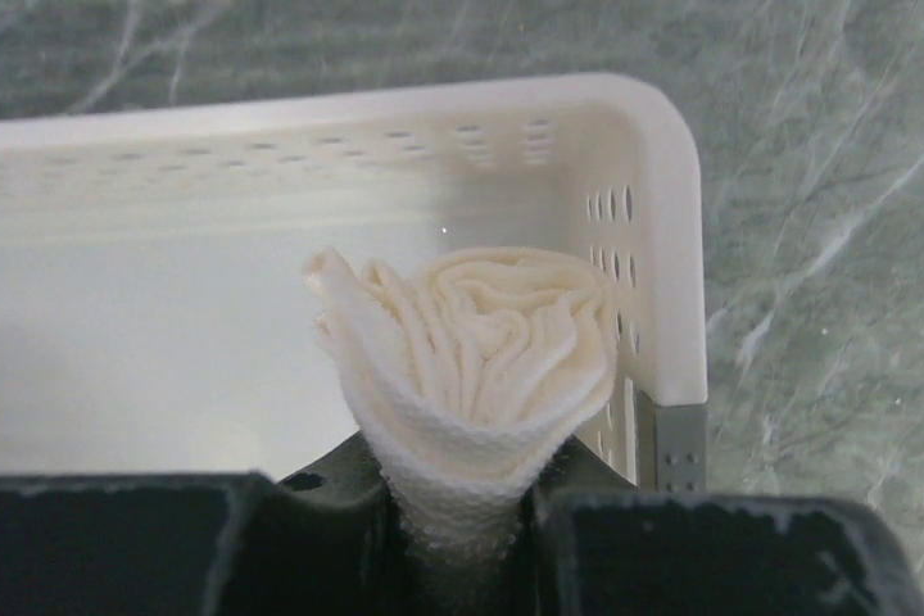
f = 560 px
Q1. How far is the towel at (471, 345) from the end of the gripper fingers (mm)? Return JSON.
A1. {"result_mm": 58}

